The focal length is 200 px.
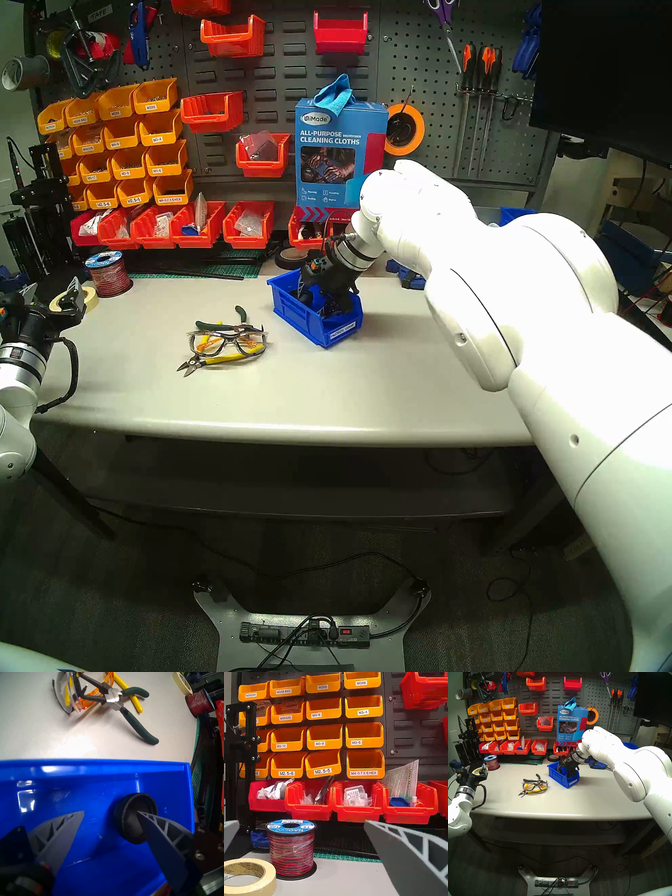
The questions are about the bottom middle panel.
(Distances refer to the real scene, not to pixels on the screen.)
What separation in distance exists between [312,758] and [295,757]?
0.167ft

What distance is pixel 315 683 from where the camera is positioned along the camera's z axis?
0.495 meters

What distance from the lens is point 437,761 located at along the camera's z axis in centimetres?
56.3

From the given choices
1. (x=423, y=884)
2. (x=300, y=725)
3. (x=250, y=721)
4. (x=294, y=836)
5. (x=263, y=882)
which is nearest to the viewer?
(x=423, y=884)

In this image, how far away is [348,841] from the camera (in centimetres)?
52.5

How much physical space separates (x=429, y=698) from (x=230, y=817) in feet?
1.847

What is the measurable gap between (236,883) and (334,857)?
0.687ft

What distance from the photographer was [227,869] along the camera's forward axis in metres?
0.316

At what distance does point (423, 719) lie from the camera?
55.4 centimetres

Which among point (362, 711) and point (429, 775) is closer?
point (362, 711)

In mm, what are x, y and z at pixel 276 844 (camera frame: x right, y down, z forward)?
(-103, 109, 345)

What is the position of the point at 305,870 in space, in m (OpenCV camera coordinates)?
(-0.052, 0.160, 0.359)

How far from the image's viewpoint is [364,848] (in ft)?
1.599

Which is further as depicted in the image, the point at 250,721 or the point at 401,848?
the point at 250,721

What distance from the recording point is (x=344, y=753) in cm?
52.1

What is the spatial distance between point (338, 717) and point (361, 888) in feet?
1.233

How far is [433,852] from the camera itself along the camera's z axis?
3.16 inches

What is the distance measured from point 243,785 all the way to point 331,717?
298 millimetres

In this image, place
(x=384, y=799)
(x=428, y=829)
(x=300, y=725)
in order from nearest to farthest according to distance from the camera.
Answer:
(x=384, y=799) < (x=300, y=725) < (x=428, y=829)

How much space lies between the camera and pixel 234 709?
0.470 meters

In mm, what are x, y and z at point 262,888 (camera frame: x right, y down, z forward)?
(-102, 154, 271)

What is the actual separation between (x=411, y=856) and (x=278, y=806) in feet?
1.265

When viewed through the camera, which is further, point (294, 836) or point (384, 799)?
point (384, 799)
